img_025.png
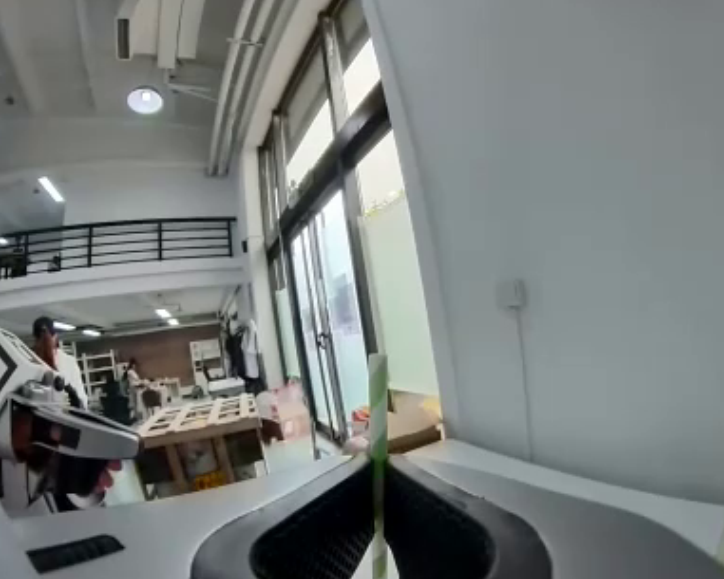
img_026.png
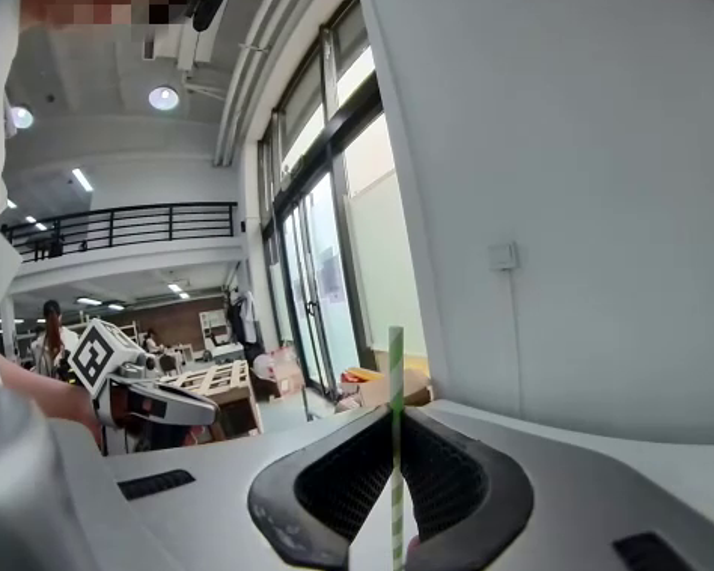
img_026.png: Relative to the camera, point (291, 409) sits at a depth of 8.0 ft.
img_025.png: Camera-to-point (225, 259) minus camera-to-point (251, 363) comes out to 3.5 ft.
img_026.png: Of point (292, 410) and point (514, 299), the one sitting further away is point (292, 410).
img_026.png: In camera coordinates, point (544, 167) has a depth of 1.5 ft.
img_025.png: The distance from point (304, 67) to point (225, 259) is 10.7 ft.
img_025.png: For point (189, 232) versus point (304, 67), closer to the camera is point (304, 67).
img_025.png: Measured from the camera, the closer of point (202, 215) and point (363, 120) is point (363, 120).
